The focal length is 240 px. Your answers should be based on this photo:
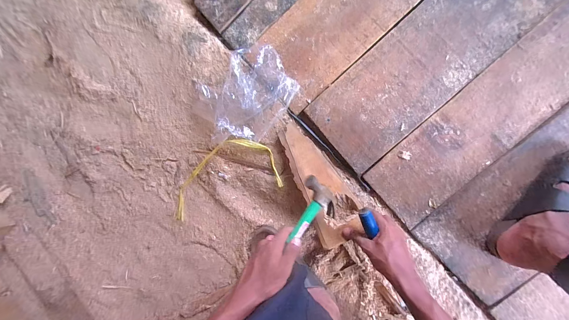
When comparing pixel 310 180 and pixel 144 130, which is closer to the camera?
pixel 310 180

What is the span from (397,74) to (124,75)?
64.8 centimetres

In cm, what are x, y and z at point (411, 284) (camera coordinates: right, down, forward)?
(18.9, 18.6, 35.7)

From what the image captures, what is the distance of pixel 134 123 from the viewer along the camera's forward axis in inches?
23.98

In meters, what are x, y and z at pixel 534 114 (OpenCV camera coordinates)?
(0.486, -0.089, 0.466)

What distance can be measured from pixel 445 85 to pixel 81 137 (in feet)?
2.842

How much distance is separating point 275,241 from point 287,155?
191mm

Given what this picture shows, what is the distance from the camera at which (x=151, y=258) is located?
0.612 meters

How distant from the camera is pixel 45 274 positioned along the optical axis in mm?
618

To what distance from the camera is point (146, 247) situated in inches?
24.20

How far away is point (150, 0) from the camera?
0.568 m

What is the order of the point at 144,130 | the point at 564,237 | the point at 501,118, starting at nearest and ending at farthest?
the point at 564,237 → the point at 501,118 → the point at 144,130

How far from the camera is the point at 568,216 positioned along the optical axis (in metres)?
0.388

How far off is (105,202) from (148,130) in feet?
0.752

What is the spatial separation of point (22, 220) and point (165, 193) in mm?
400

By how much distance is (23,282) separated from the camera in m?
0.658

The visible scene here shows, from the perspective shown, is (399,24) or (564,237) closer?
(564,237)

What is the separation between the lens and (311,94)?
0.525 m

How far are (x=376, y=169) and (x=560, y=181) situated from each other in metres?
0.306

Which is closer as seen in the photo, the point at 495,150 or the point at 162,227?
the point at 495,150

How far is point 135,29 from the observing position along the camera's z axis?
58.6 cm

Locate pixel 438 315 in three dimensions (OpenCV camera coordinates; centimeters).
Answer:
(20.7, 20.9, 32.1)

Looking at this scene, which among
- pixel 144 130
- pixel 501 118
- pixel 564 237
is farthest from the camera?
pixel 144 130
